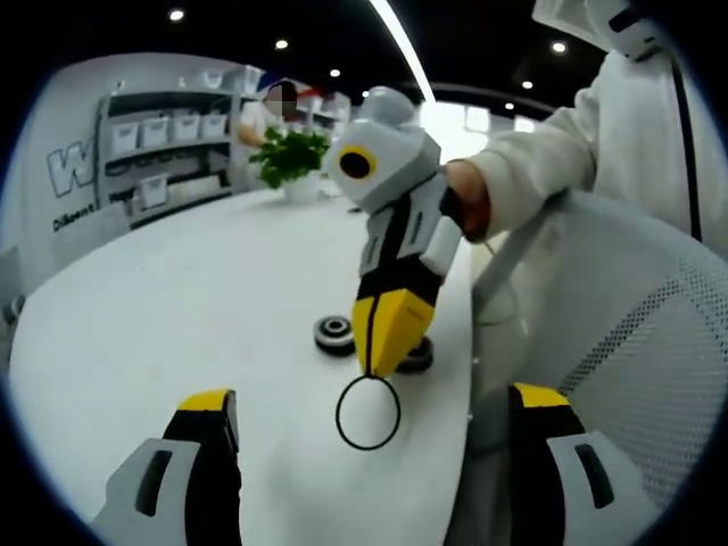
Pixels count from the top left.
Q1. Let me know the depth of point (416, 458). Report lengths in cm.
A1. About 12.7 cm.

Q2. Let me know the depth of point (357, 307). Report lengths in cm.
A2. About 15.5 cm.

Q3. Let me know the depth of point (433, 124). Report lengths in cm.
A3. About 398.0 cm.

Q4. Let me know the depth of point (331, 341). Report lengths in cm.
A4. About 20.5 cm.

Q5. Let me know the depth of point (526, 269). Report lengths in cm.
A5. About 25.3 cm.

Q6. Let me know the depth of point (269, 141). Report lengths in cm.
A6. About 75.3 cm.

Q7. How far off is point (374, 271) from whoever took this picture? Report lengths in cm.
A7. About 16.1 cm.

